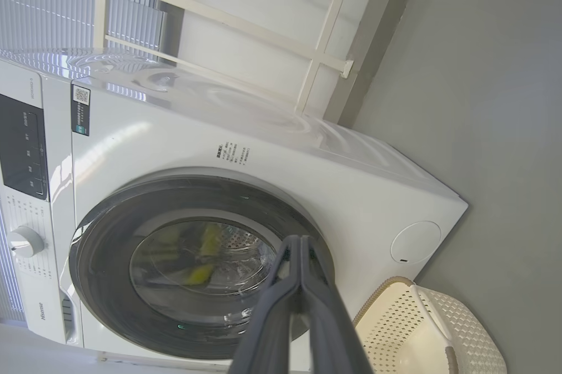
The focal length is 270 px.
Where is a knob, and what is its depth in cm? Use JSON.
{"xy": [25, 241], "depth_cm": 43.5}
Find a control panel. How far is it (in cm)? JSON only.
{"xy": [20, 144], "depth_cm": 37.7}
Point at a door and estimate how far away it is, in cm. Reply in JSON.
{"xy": [103, 261], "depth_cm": 44.8}
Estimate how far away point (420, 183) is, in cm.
49.4
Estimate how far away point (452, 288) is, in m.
0.523
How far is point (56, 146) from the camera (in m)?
0.380
